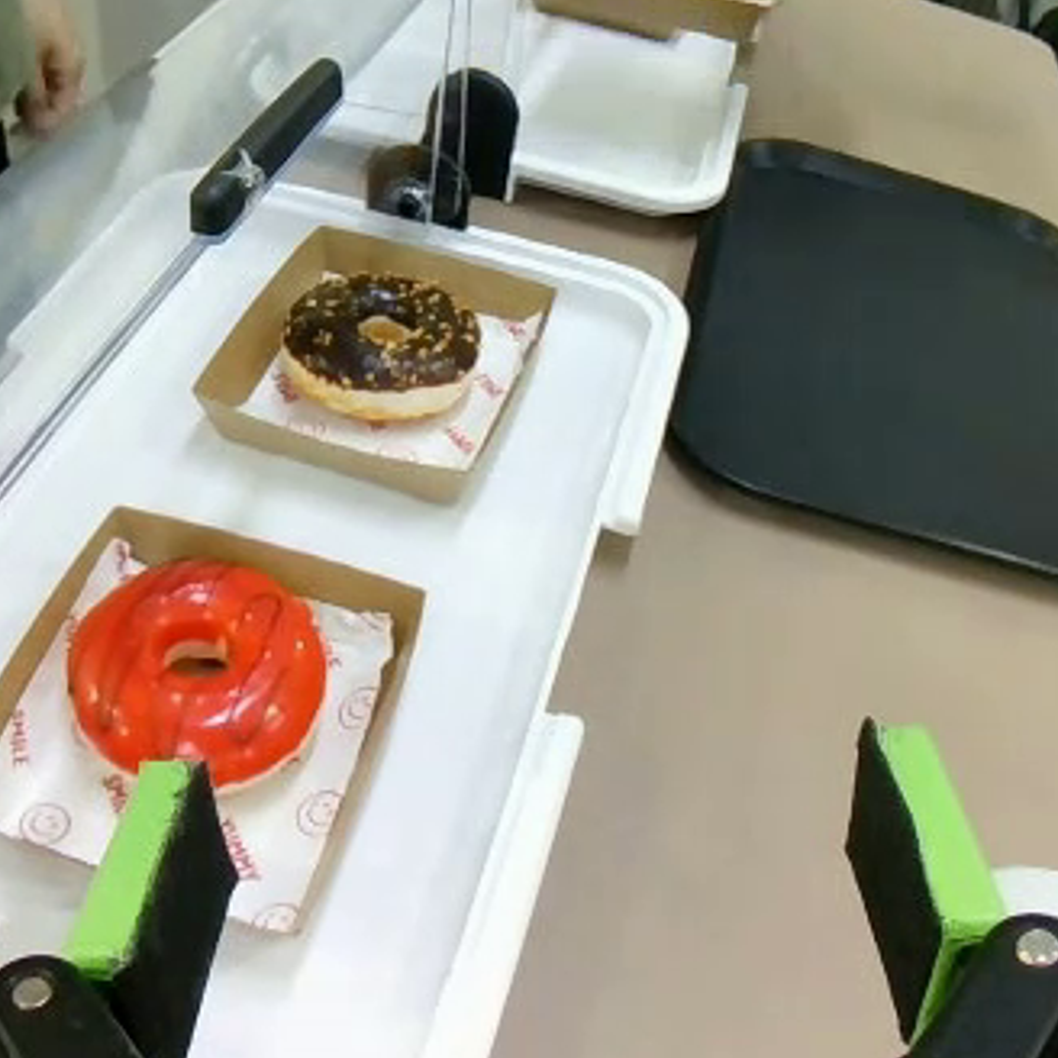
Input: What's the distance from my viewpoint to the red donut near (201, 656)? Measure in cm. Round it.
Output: 43 cm
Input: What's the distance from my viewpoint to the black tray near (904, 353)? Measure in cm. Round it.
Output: 67 cm
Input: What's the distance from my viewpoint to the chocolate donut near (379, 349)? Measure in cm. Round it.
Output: 56 cm
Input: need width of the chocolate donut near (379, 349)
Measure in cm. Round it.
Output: 9 cm
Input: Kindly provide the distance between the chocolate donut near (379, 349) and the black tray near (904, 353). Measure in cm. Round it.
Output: 33 cm
